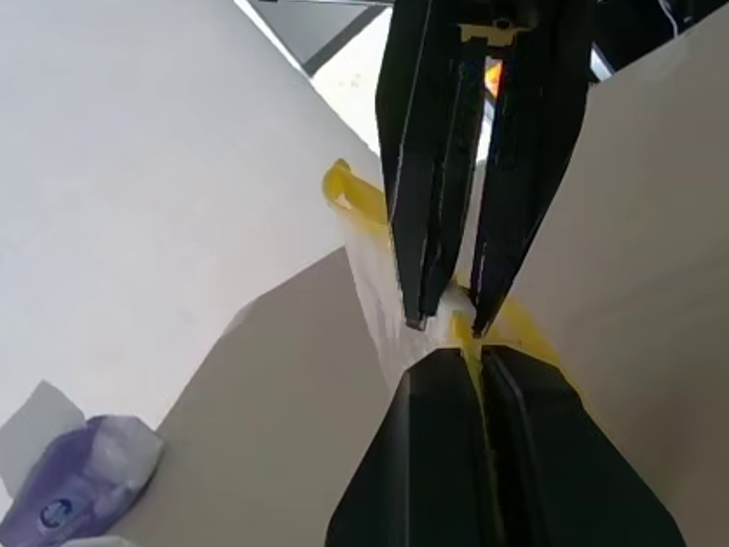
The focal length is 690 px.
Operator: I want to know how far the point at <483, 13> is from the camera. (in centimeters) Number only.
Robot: 13.2
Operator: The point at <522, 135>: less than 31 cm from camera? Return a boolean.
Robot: True
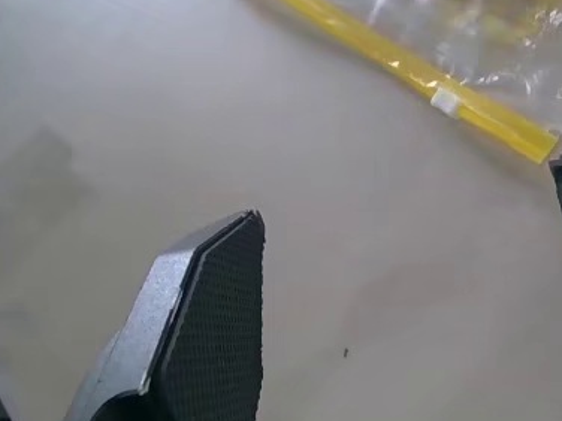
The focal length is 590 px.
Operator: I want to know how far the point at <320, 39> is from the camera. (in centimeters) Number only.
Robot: 23.5
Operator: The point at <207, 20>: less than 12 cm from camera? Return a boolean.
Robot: False
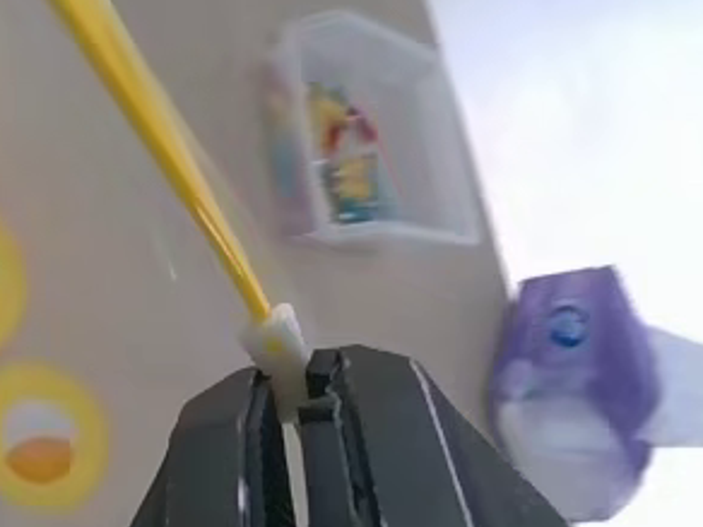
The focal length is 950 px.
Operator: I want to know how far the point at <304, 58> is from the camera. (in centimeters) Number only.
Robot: 44.5
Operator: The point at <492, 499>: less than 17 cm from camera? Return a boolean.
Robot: True
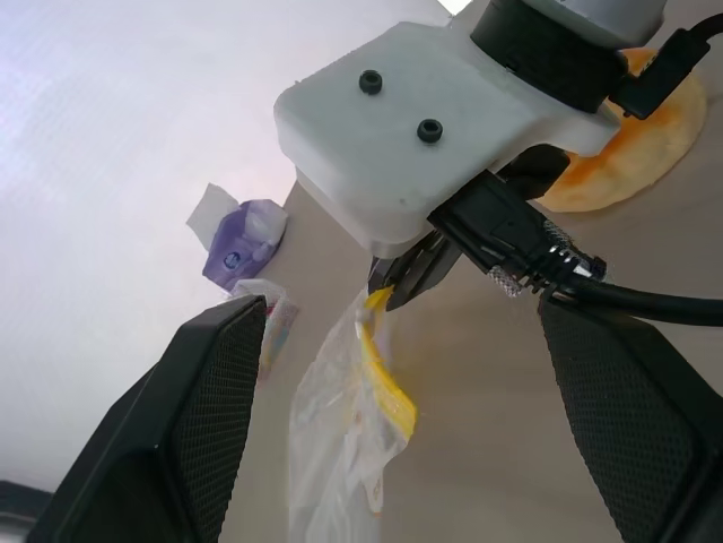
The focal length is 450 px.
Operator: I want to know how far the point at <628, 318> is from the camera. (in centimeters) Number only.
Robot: 8.0
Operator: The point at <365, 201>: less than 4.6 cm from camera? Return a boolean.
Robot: False
